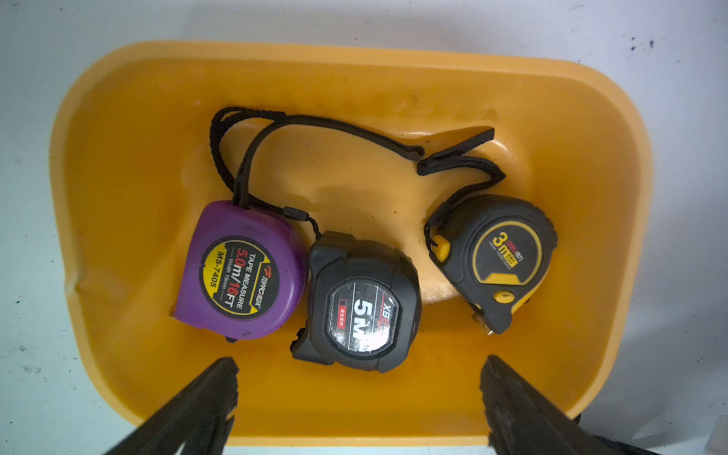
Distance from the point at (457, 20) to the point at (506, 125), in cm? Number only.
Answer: 6.7
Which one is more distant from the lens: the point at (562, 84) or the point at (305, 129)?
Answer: point at (305, 129)
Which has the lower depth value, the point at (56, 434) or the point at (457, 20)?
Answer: point at (457, 20)
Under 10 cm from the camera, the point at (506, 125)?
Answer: No
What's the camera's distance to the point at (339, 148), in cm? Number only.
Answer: 16.1
